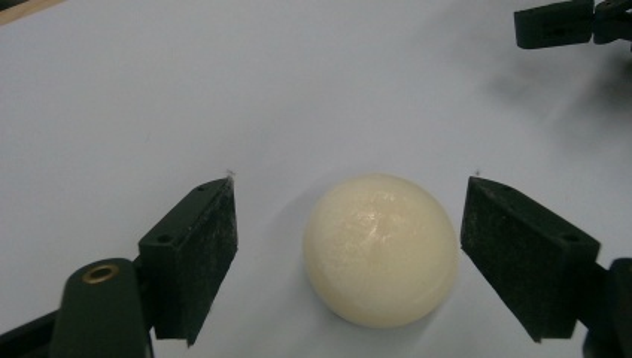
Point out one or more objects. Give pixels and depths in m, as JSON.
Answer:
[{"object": "ball", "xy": [380, 249], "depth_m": 0.128}]

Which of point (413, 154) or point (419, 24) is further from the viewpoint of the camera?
point (419, 24)

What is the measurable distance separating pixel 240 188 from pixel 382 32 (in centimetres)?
17.6

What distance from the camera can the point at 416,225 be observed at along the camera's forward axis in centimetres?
13.4

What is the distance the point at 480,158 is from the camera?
0.634 ft

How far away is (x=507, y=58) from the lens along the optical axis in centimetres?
24.1

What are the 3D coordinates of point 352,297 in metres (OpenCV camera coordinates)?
(0.015, 0.045, 0.123)

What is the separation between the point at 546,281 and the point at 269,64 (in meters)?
0.220

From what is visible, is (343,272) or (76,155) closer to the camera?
(343,272)

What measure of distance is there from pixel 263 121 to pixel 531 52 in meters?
0.211

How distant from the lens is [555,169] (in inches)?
7.43

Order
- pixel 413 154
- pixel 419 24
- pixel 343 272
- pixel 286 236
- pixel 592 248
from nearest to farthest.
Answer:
pixel 592 248 → pixel 343 272 → pixel 286 236 → pixel 413 154 → pixel 419 24

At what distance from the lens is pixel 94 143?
8.01 inches

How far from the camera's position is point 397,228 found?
0.434ft

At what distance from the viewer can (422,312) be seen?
12.6 centimetres

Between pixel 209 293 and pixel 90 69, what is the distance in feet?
0.799

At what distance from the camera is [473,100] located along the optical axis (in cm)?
21.9

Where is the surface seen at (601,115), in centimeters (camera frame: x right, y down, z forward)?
(18.8, -4.1, 21.0)
